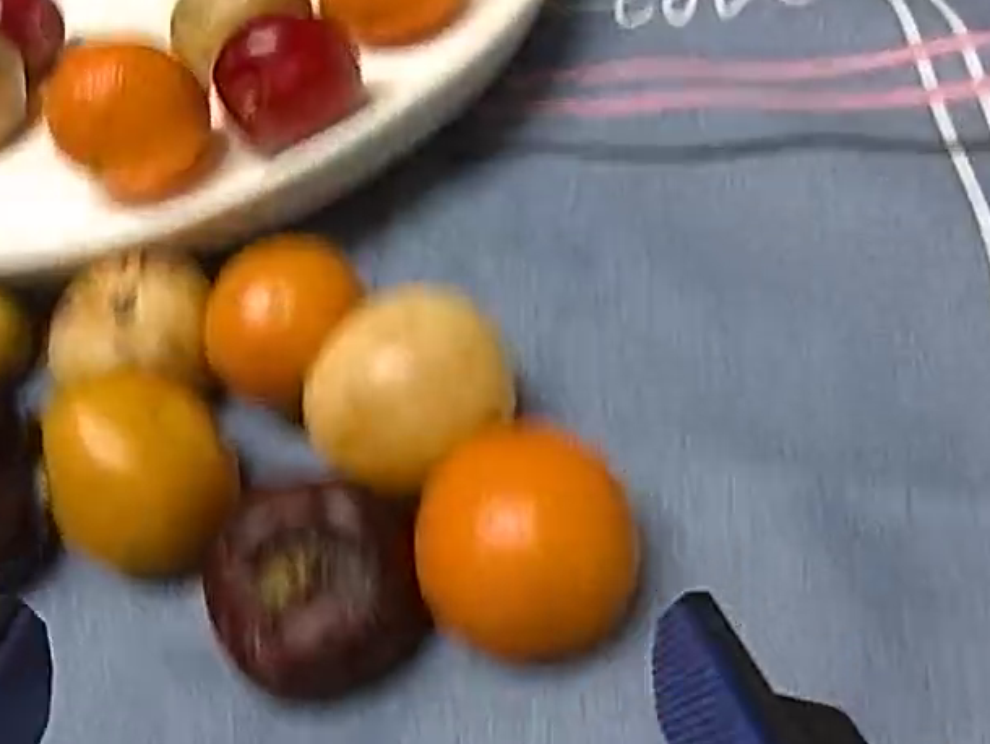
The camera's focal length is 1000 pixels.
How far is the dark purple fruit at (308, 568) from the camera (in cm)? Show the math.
Real span: about 4.1 cm
Endpoints: (292, 479), (334, 703)
Span in the image = sqrt((334 - 292)^2 + (703 - 479)^2) = 228 px
Distance from the camera = focal length * real span / span in the image = 1000 * 4.1 / 228 = 18.0 cm
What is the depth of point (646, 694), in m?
0.155
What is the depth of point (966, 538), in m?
0.153
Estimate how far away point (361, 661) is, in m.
0.164
